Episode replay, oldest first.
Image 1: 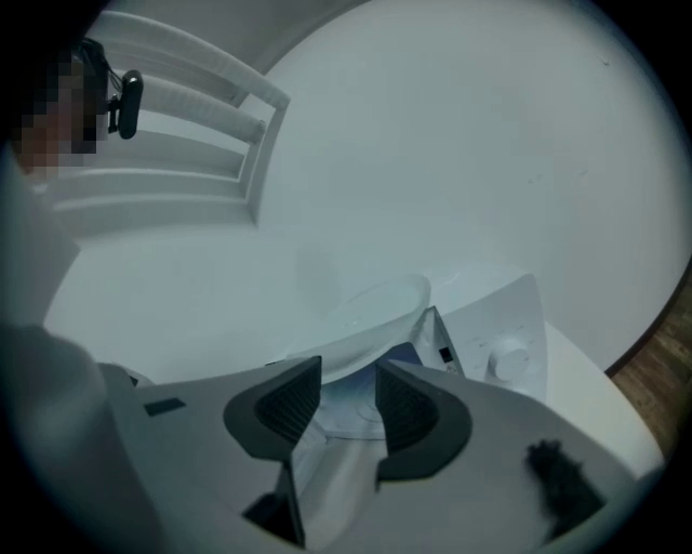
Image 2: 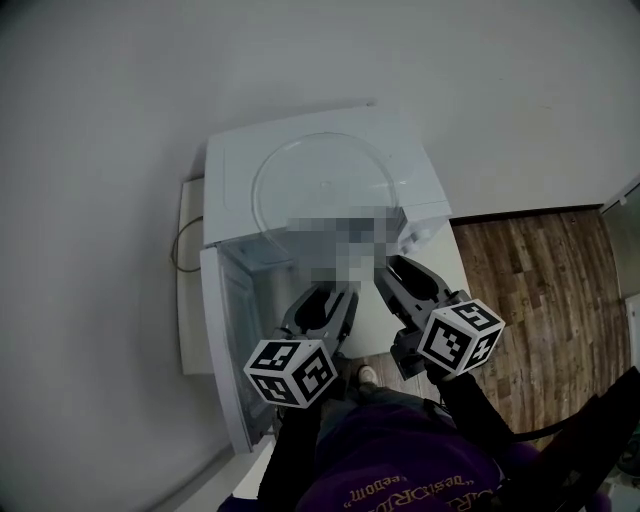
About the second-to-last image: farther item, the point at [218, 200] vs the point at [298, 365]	the point at [218, 200]
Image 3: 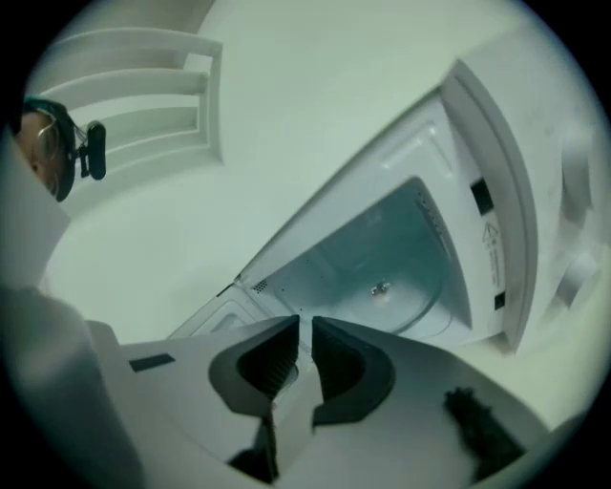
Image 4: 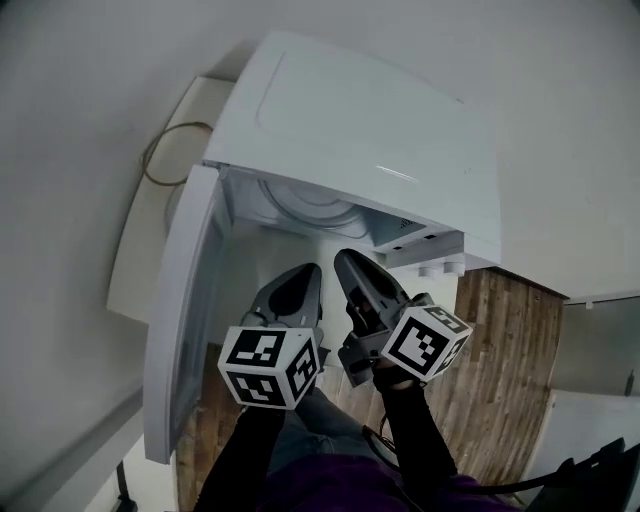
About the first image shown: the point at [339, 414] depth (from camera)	343 mm
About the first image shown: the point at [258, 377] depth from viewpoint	67 mm
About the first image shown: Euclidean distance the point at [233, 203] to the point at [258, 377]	1088 mm
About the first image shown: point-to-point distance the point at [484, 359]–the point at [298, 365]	172 mm
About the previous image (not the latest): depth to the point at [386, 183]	80 mm
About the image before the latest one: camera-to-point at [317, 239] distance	129 mm
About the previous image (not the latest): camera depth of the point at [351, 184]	91 mm
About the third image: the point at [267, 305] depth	265 mm
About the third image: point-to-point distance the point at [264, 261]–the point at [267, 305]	125 mm
